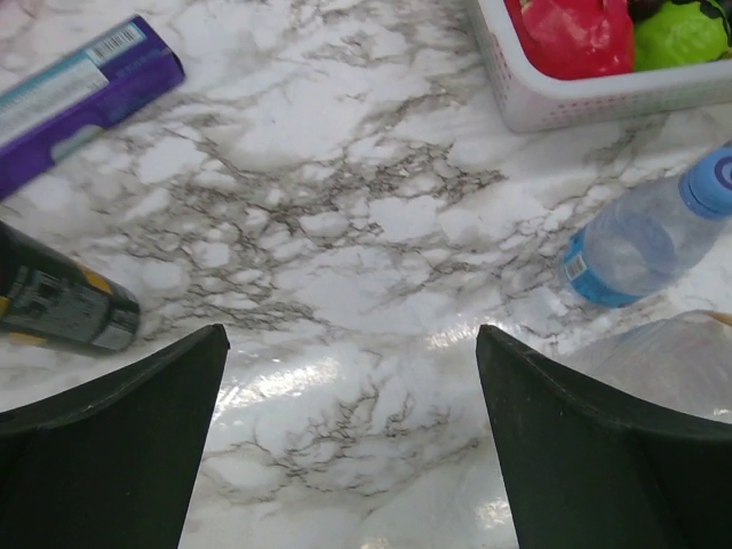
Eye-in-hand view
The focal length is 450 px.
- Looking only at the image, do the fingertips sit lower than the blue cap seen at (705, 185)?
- Yes.
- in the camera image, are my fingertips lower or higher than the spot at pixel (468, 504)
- Higher.
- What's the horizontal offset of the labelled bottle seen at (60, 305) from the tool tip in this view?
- 0.167 m left.
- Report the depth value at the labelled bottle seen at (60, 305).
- About 0.248 m.
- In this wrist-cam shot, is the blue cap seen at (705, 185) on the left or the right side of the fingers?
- Right.
